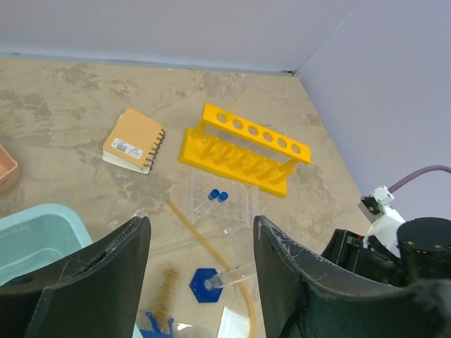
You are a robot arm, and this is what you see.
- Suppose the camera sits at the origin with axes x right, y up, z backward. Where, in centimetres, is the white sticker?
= (-15.1, 3.9, -51.0)
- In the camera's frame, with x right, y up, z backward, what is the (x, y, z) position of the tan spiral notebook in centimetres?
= (-13.5, 6.9, -53.7)
